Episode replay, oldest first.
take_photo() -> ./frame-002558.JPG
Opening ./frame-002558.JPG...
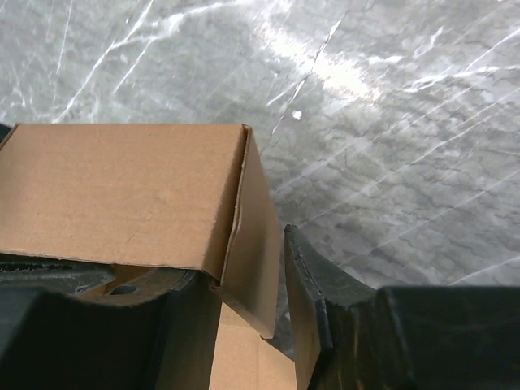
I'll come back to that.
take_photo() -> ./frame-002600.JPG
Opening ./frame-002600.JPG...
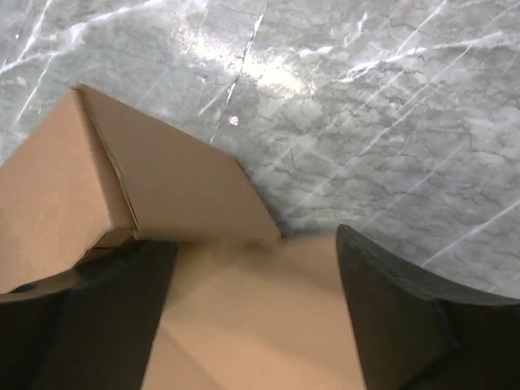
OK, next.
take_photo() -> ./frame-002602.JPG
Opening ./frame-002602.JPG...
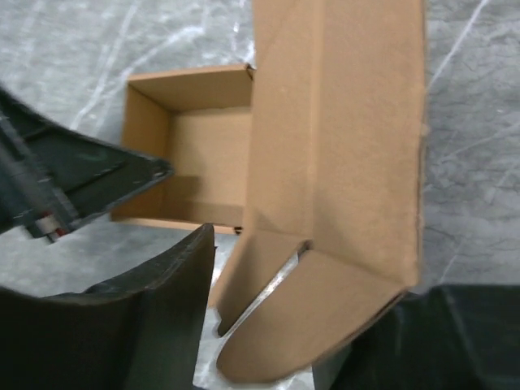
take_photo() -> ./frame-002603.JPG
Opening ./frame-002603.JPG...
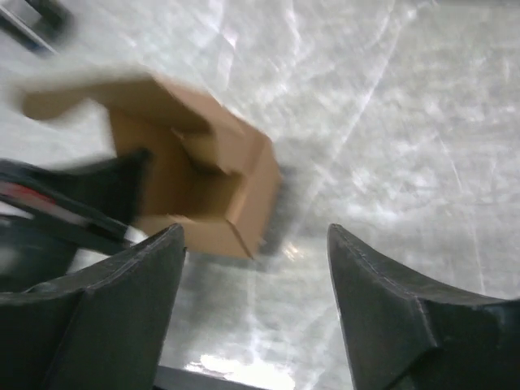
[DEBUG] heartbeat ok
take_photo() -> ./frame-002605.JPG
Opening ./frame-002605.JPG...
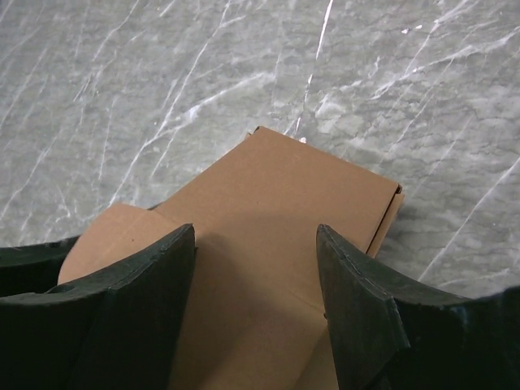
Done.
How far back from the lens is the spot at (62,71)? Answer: 16 inches
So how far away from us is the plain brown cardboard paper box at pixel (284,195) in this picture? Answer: 7 inches
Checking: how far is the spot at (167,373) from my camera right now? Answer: 4 inches
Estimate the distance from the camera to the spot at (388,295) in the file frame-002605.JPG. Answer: 3 inches
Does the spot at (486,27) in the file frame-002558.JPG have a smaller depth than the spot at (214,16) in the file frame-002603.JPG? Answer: yes
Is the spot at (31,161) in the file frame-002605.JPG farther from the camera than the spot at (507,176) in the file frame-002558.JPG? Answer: yes
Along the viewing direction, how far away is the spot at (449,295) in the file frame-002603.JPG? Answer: 3 inches
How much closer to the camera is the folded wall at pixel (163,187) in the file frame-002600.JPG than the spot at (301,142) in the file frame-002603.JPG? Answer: 10 inches
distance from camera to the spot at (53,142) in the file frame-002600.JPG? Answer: 4 inches
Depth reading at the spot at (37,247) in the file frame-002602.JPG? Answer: 13 inches
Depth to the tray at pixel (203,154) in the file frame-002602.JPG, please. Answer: 11 inches
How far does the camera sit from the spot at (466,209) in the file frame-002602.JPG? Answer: 9 inches
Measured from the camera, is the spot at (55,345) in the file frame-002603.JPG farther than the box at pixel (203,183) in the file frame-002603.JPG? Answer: no
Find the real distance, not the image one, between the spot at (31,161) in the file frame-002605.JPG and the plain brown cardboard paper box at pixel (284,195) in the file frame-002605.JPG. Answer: 15 inches
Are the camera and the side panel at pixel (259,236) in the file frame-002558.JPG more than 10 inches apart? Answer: no
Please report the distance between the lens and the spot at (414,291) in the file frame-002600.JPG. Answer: 3 inches
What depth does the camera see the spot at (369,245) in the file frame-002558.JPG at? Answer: 8 inches
